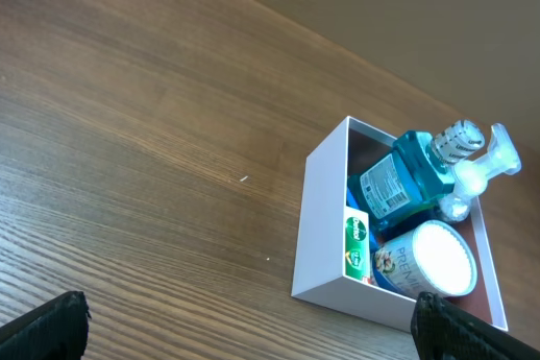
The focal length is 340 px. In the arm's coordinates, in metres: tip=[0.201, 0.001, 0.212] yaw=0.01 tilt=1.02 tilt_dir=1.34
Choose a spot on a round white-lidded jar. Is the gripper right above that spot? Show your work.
Round white-lidded jar: at (423, 261)
Where the gripper would land: (147, 355)
Error right in the image ≈ 0.248 m
Error up in the image ≈ 0.090 m
Image right, in the arm's axes = (cos(yaw), sin(yaw)) = (cos(0.01), sin(0.01)) = (1.000, 0.010)
Image up, in the arm's axes = (-sin(yaw), cos(yaw)) = (-0.010, 1.000)
Move = error right * image right + error up * image up = 0.248 * (1.000, 0.010) + 0.090 * (-0.010, 1.000) = (0.247, 0.092) m
Goal = tip + move = (0.201, 0.001) + (0.247, 0.092) = (0.448, 0.093) m
Length of the move = sqrt(0.247^2 + 0.092^2) = 0.264 m
Lined up (within 0.02 m)? 0.264 >= 0.02, so no
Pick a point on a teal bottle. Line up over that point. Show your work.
Teal bottle: at (402, 186)
Where the gripper would land: (147, 355)
Error right in the image ≈ 0.225 m
Error up in the image ≈ 0.163 m
Image right, in the arm's axes = (cos(yaw), sin(yaw)) = (cos(0.01), sin(0.01)) = (1.000, 0.010)
Image up, in the arm's axes = (-sin(yaw), cos(yaw)) = (-0.010, 1.000)
Move = error right * image right + error up * image up = 0.225 * (1.000, 0.010) + 0.163 * (-0.010, 1.000) = (0.223, 0.165) m
Goal = tip + move = (0.201, 0.001) + (0.223, 0.165) = (0.424, 0.166) m
Length of the move = sqrt(0.223^2 + 0.165^2) = 0.277 m
Already lined up (within 0.02 m)? 0.277 >= 0.02, so no
